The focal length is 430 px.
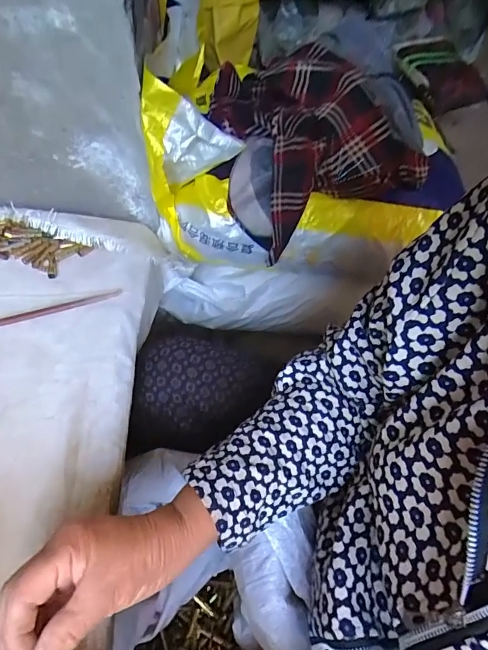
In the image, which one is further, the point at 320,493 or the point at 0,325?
the point at 0,325

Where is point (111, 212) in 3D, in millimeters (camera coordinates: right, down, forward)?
(-173, -148, 568)

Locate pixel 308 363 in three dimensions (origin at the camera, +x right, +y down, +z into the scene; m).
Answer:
(0.056, 0.033, 0.378)

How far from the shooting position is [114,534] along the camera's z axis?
283 millimetres

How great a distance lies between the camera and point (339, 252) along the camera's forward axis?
57.9 cm

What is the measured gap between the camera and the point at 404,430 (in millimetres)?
295

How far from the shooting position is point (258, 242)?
559 mm

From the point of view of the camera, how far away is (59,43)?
0.41 metres

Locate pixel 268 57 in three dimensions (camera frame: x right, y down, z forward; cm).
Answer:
(12.7, -139.2, 225.2)

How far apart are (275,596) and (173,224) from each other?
46.2 centimetres

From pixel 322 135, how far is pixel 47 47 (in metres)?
0.29

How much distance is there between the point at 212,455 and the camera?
1.147 ft

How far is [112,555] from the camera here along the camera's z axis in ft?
0.90

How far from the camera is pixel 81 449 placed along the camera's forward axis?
1.279 feet

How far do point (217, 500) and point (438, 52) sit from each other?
5.882 ft

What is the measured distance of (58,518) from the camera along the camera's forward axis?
0.35m

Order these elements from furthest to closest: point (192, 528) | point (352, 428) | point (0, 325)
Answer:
point (0, 325) > point (352, 428) > point (192, 528)

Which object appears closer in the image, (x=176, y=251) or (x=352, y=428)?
(x=352, y=428)

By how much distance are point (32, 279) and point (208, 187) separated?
9.40 inches

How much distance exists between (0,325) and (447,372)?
436mm

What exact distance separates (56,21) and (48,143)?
5.17 inches

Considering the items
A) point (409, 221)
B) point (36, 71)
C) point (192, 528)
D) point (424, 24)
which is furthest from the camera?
point (424, 24)

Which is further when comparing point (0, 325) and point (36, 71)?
point (0, 325)
